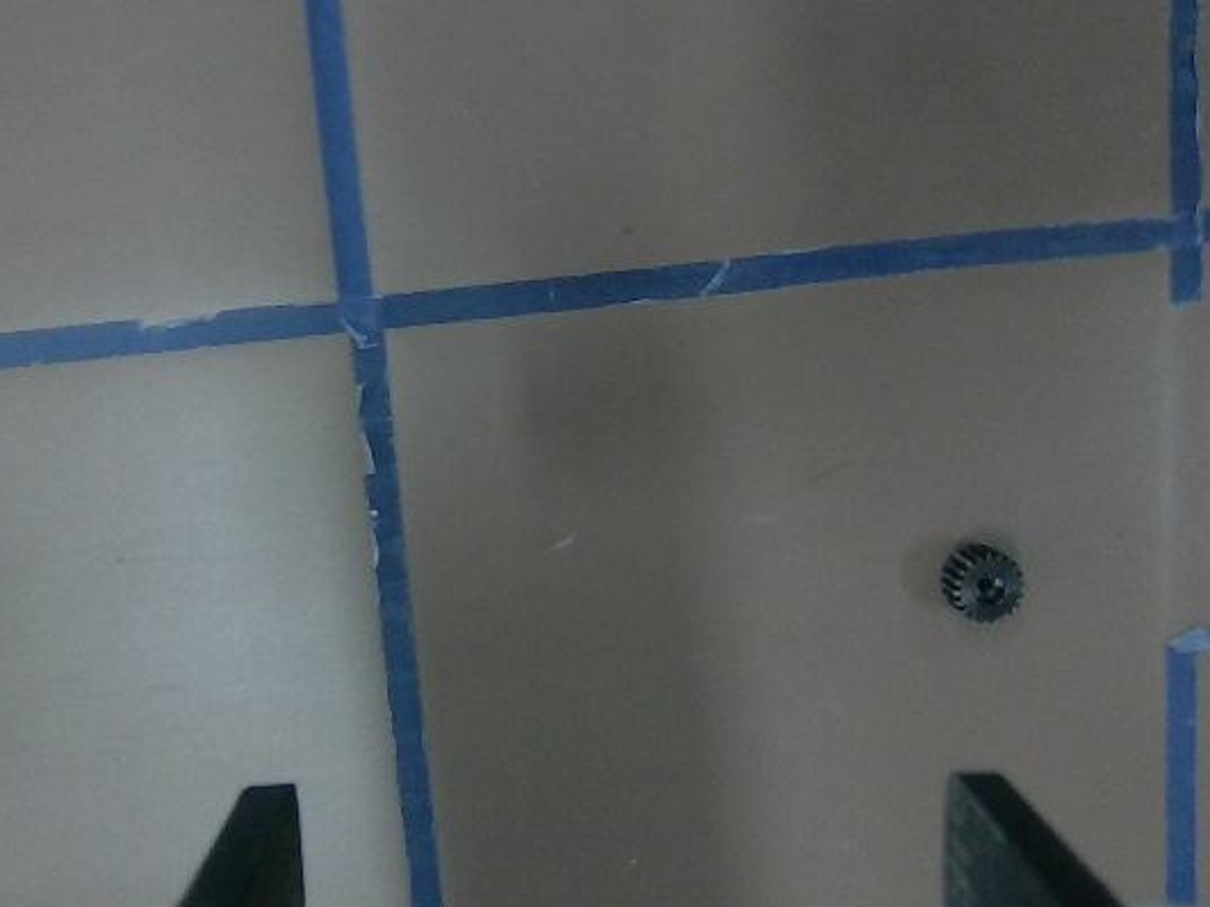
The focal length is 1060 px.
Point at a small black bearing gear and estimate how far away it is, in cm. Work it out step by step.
Pixel: (978, 577)
Opposite edges: (942, 582), (1022, 582)
Size in pixels = 1022 - 942 = 80 px
Actual size: about 2.3 cm
Distance = focal length * actual size / size in pixels = 1060 * 2.3 / 80 = 30.5 cm
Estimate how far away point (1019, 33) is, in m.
0.299
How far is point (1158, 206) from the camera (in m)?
0.307
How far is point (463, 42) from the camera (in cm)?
29.5
